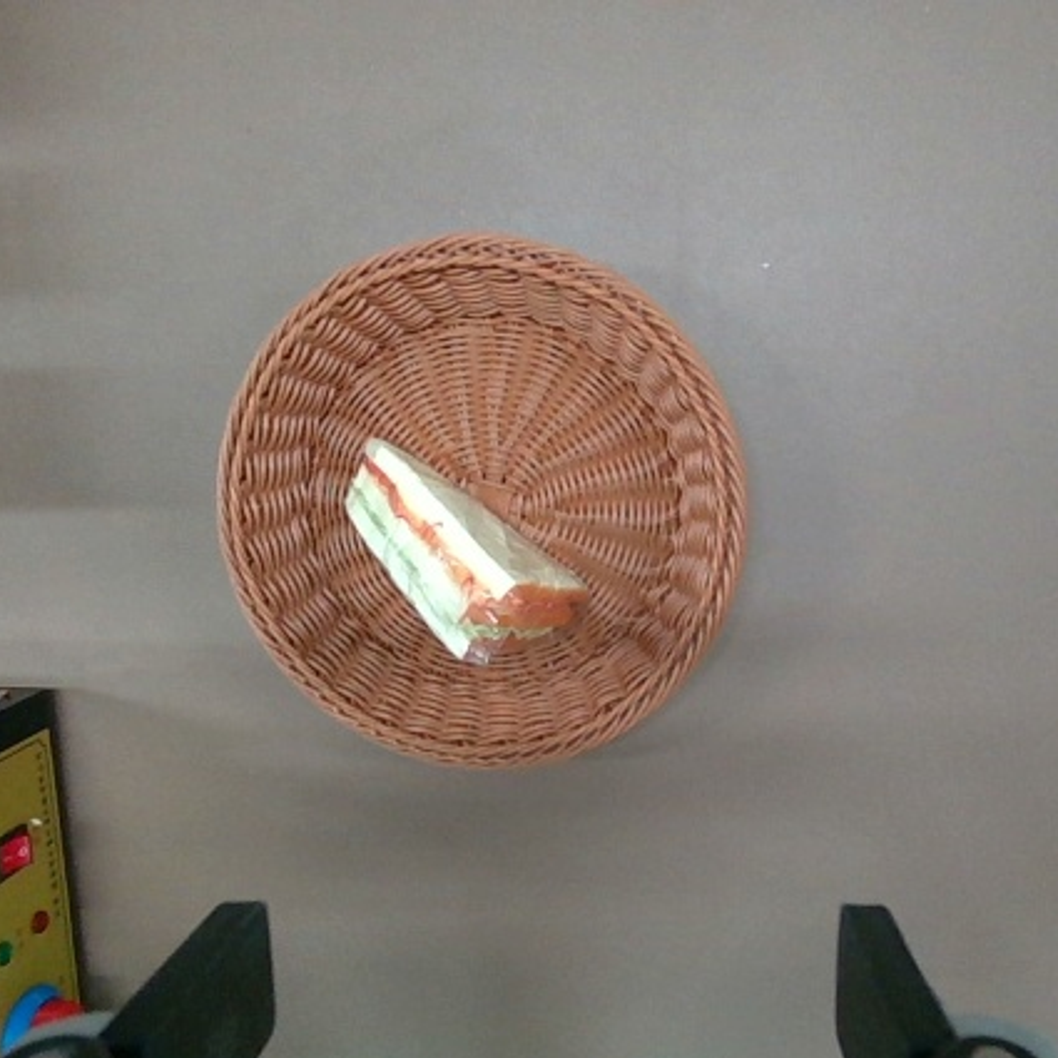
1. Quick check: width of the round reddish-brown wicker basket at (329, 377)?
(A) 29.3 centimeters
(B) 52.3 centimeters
A
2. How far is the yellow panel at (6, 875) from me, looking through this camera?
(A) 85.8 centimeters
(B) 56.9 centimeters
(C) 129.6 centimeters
B
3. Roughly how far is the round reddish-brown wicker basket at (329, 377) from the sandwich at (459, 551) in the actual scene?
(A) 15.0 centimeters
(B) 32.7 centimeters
A
